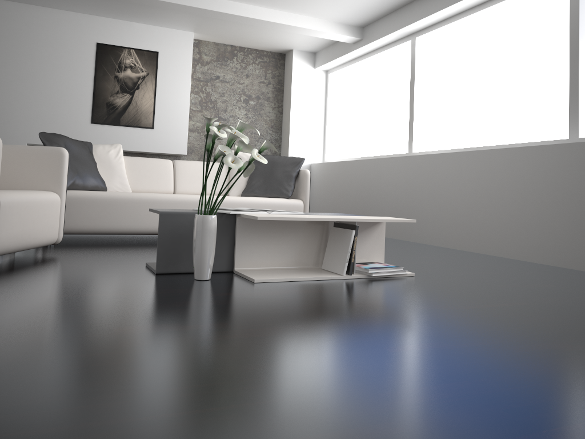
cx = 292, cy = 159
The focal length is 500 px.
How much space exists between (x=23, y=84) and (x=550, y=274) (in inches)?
223

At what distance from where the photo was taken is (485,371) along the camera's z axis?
1.29m

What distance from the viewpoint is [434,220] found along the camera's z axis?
4.76 metres

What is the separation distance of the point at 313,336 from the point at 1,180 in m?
2.48

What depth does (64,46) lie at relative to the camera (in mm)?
6026

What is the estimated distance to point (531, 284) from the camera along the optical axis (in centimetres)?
272

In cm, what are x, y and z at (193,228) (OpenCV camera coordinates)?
(-51, 36, 260)

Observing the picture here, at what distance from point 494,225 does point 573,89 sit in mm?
1200

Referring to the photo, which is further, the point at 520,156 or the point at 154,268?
the point at 520,156

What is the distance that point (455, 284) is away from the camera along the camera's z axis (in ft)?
8.57

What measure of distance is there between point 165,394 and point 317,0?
4.88m

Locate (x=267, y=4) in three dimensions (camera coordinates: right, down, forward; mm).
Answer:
(-275, -1708, 5574)

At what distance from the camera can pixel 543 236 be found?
3.66m

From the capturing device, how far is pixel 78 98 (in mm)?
6062

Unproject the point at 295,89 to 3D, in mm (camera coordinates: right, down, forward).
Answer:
(45, -1002, 7243)

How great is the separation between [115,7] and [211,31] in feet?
4.10

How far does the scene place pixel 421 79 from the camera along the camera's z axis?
5.56 metres

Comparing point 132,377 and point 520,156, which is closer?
point 132,377

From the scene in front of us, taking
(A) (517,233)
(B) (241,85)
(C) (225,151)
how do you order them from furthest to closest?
1. (B) (241,85)
2. (A) (517,233)
3. (C) (225,151)

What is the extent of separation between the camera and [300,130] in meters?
7.25

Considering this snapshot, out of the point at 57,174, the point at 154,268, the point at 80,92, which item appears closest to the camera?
the point at 154,268

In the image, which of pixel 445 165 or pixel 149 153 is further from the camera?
pixel 149 153

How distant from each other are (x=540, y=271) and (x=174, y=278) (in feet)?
7.68
